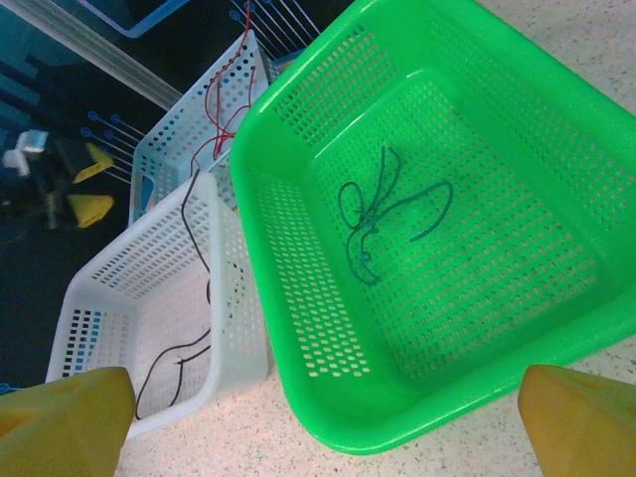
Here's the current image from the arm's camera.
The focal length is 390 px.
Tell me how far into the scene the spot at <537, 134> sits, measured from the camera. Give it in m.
approx. 0.278 m
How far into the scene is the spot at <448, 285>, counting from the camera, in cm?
approx. 32.8 cm
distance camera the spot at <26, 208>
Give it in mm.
approx. 484 mm
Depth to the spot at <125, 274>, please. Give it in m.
approx. 0.576 m
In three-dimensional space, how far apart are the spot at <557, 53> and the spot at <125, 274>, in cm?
approx. 59.3 cm
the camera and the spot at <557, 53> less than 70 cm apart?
yep
